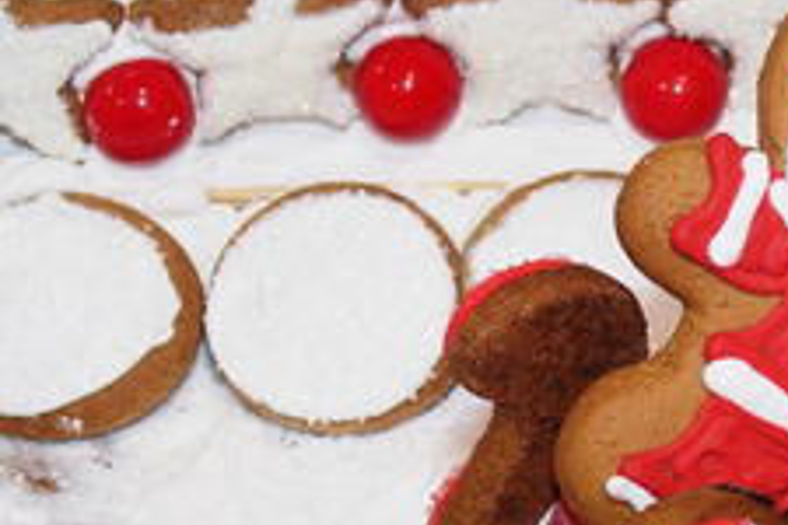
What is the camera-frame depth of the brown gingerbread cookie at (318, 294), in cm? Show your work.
Opposite edges: (205, 292), (463, 292)
True span across the line of sight ≈ 5.6 cm
Span in the image = 463 − 205 = 258 px
Focal length ≈ 3870 px
Distance = focal length × true span ÷ span in the image = 3870 × 5.6 ÷ 258 = 84.0 cm
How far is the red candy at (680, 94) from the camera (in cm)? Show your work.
Opposite edges: (617, 86), (730, 86)
True span across the line of sight ≈ 2.5 cm
Span in the image = 730 − 617 = 113 px
Distance = focal length × true span ÷ span in the image = 3870 × 2.5 ÷ 113 = 85.6 cm
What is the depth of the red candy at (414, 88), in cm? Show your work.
Opposite edges: (350, 88), (464, 88)
True span across the line of sight ≈ 2.5 cm
Span in the image = 464 − 350 = 114 px
Distance = focal length × true span ÷ span in the image = 3870 × 2.5 ÷ 114 = 84.9 cm
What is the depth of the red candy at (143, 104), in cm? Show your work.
Opposite edges: (77, 110), (196, 110)
True span across the line of sight ≈ 2.6 cm
Span in the image = 196 − 77 = 119 px
Distance = focal length × true span ÷ span in the image = 3870 × 2.6 ÷ 119 = 84.6 cm
